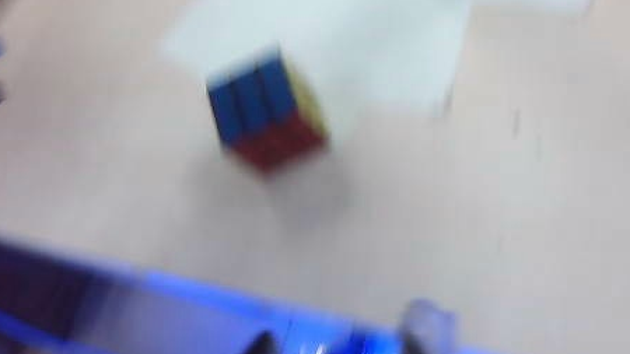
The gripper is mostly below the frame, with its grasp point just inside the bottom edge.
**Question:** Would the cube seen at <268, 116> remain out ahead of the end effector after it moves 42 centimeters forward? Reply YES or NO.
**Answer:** NO

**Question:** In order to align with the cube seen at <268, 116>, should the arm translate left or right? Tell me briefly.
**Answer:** The cube seen at <268, 116> lies to the gripper's left.

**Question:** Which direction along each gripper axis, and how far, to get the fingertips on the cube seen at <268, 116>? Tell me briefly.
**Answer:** Shift 7.9 centimeters left, 14.5 centimeters down and 27.7 centimeters forward.

